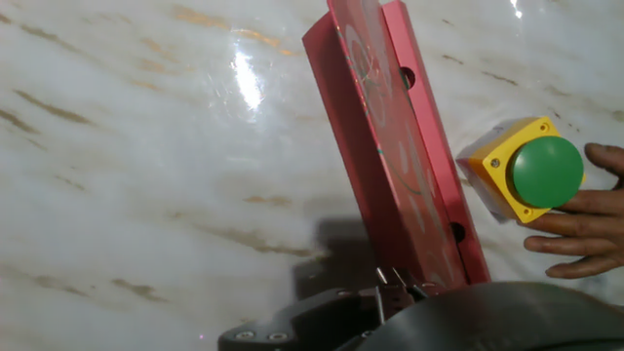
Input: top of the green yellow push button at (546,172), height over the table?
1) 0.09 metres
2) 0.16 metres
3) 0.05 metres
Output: 1)
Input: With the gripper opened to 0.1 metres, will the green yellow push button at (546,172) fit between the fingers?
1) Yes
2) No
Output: 1)
